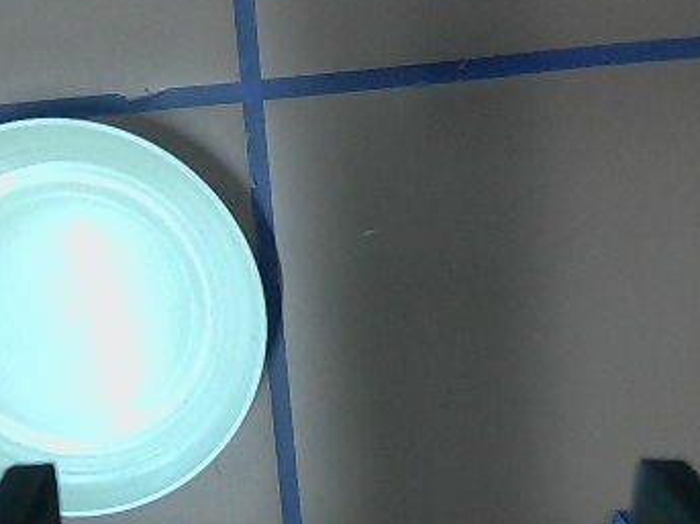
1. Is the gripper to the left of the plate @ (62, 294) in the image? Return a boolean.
False
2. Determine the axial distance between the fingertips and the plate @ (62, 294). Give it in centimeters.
30.5cm.
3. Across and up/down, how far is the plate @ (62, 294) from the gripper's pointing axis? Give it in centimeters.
Left: 12.3cm / down: 4.3cm.
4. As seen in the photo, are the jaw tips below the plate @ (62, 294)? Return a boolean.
True.
